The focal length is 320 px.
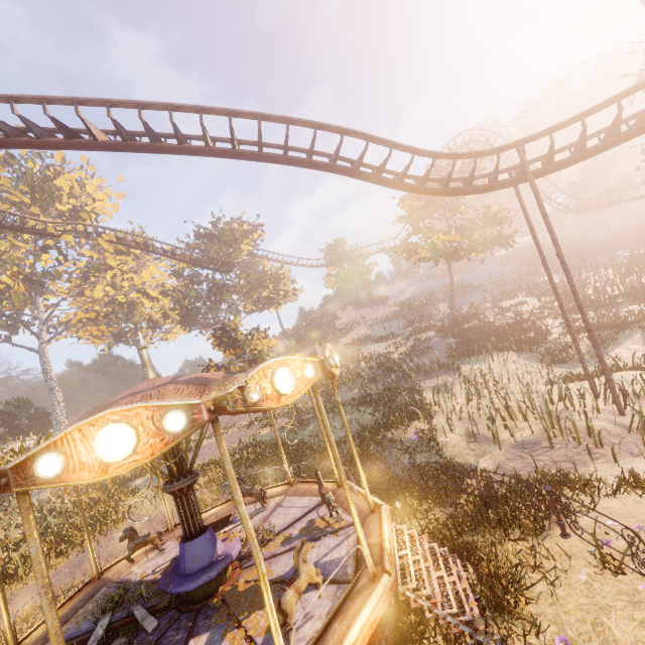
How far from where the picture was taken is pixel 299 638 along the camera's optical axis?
4.62m

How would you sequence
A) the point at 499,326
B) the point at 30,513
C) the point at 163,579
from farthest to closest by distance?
the point at 499,326 > the point at 163,579 > the point at 30,513

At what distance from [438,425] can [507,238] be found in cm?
2334

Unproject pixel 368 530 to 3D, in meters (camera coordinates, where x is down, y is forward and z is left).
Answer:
(4.20, 6.52, -0.93)

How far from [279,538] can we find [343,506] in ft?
5.44

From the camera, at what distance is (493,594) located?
18.6ft

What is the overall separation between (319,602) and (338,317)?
48388mm

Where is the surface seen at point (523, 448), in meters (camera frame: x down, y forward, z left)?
(4.03, 10.28, -6.41)

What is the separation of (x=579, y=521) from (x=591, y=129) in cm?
8290

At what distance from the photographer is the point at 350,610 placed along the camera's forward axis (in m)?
4.73

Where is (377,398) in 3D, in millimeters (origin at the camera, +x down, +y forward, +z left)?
(4593, 19469, -3316)

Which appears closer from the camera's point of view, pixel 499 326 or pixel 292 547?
pixel 292 547

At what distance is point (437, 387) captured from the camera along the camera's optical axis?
747 inches

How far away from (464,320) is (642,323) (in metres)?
14.1

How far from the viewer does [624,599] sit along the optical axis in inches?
199

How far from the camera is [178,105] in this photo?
33.2ft

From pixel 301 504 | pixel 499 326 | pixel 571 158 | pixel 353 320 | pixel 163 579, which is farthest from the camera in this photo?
pixel 353 320

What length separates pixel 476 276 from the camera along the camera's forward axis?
4962cm

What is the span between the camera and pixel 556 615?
5129mm

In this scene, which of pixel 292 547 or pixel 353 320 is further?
pixel 353 320

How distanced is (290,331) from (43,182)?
3533cm

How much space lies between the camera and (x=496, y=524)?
7434 millimetres
